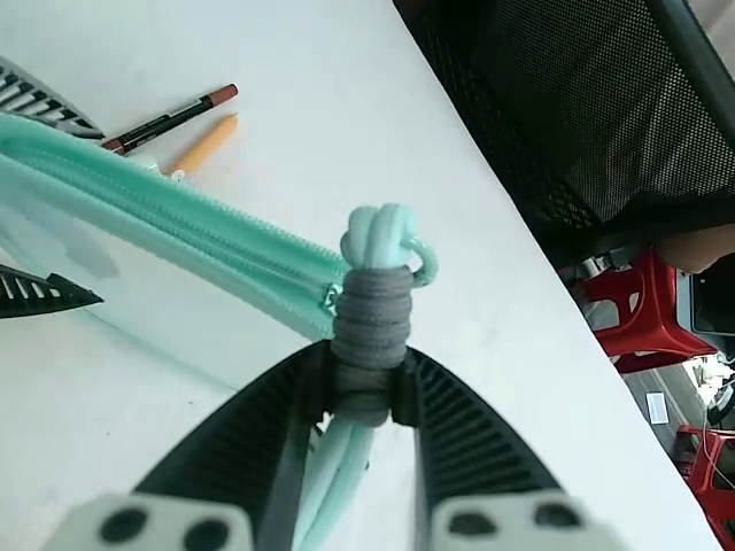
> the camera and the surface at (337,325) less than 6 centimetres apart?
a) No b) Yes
a) No
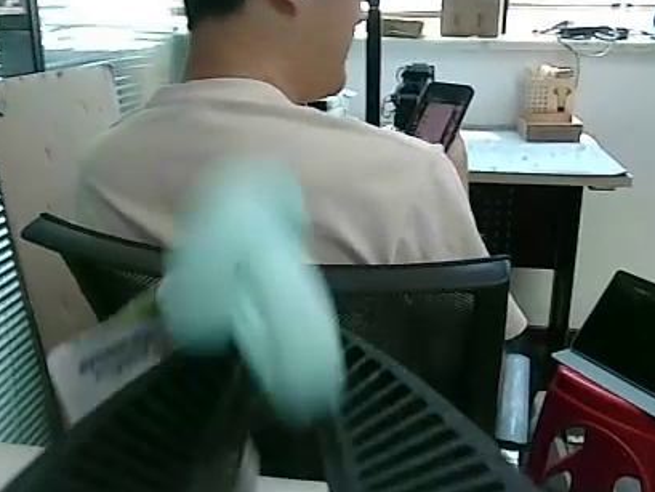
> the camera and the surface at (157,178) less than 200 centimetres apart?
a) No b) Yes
b) Yes
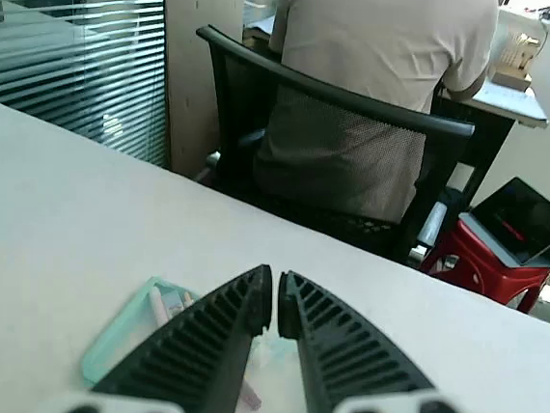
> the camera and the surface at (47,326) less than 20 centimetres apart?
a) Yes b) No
b) No
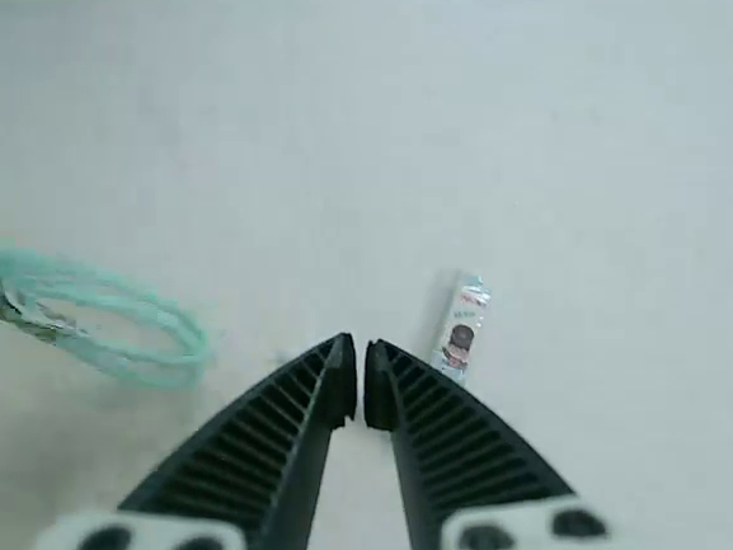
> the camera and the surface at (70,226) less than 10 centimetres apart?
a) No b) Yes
a) No
